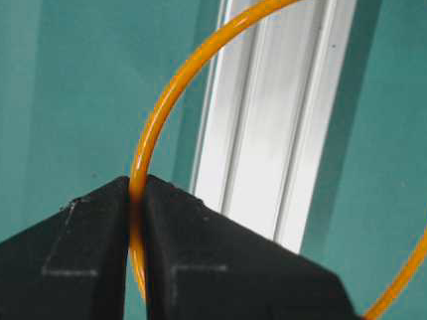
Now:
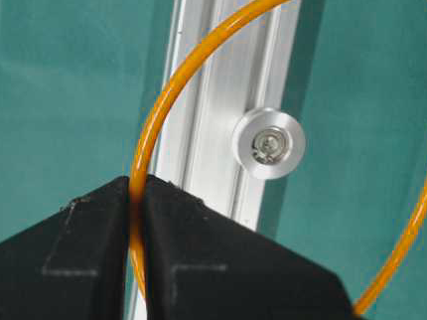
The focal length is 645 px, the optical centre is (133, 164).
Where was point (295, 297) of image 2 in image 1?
on the gripper
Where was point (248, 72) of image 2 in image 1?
out of view
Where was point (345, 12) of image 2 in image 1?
out of view
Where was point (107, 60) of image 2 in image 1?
out of view
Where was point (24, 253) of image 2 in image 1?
on the gripper
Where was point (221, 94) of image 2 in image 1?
out of view
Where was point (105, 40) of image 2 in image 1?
out of view
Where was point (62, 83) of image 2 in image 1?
out of view
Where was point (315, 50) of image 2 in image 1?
out of view
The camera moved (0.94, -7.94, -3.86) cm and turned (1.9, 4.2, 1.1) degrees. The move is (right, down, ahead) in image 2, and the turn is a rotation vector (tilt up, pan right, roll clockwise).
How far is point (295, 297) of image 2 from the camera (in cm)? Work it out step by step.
Same point in image 1: it moves with the camera, so can't triangulate
Depth by eye ≈ 7.9 cm
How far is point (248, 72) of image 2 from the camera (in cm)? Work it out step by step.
Same point in image 1: out of view, so can't triangulate
Depth by eye ≈ 33.1 cm
